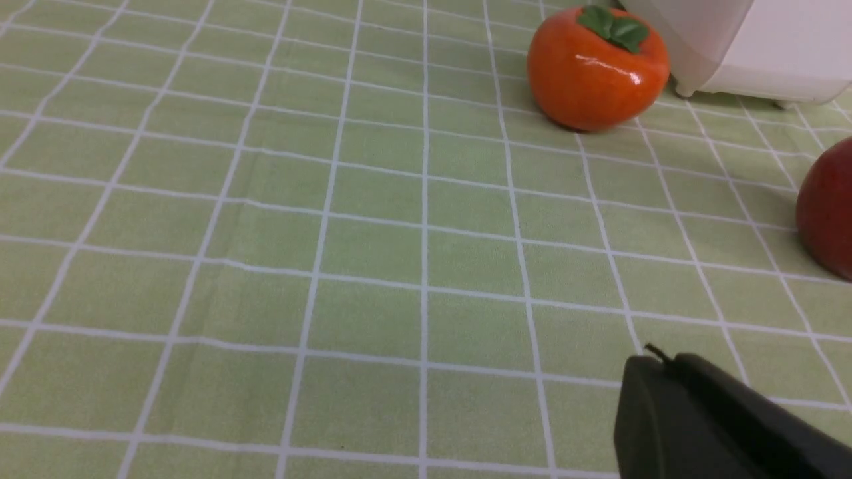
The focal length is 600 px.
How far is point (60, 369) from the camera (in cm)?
21.1
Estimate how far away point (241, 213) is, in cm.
27.7
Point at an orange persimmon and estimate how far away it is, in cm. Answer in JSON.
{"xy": [599, 55], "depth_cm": 33.9}
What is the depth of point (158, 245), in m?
0.255
